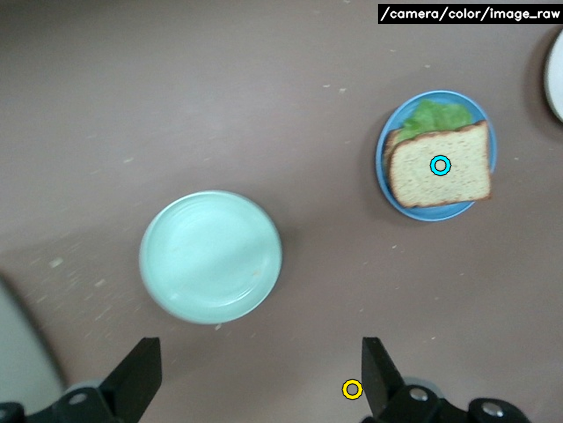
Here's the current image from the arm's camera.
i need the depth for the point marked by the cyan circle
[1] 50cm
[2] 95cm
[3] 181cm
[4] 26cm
1
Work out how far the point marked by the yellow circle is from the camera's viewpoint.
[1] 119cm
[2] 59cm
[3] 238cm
2
